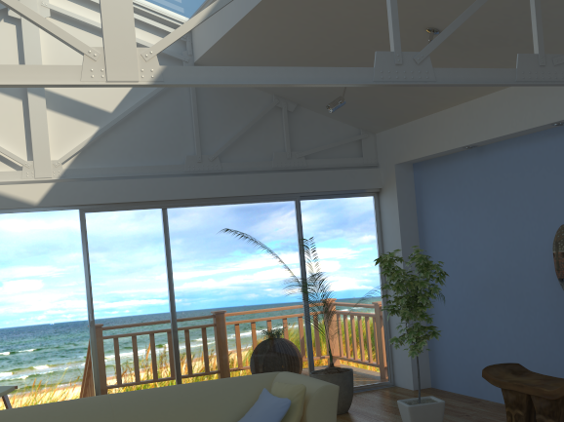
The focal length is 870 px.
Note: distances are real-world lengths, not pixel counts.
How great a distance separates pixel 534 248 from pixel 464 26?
6.31 feet

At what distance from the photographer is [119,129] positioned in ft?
25.9

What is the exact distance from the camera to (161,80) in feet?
12.9

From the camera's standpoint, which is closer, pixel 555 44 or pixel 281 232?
pixel 555 44

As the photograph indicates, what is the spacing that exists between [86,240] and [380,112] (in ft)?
9.42

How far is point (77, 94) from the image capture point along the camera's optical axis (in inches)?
306

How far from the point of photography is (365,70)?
428cm

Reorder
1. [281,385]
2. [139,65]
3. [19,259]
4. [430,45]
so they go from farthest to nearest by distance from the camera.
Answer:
[19,259]
[281,385]
[430,45]
[139,65]

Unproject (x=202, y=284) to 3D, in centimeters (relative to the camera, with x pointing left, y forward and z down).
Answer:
(73, 800, 67)

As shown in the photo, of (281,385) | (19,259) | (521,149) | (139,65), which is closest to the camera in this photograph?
(139,65)

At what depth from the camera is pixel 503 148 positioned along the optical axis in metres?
6.97

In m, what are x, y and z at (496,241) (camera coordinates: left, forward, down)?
(-1.79, 7.14, 0.25)

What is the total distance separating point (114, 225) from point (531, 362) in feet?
12.4

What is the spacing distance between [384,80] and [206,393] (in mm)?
2369

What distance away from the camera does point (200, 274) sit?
8.01 meters

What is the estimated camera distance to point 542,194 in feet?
21.4

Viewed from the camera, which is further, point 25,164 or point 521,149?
point 25,164

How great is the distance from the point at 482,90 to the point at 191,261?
9.99 feet

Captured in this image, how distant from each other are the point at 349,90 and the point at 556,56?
3078 mm

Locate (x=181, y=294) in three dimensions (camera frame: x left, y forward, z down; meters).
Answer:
(0.91, 7.93, 0.77)

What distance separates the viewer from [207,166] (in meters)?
8.07

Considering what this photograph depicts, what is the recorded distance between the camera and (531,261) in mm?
6698
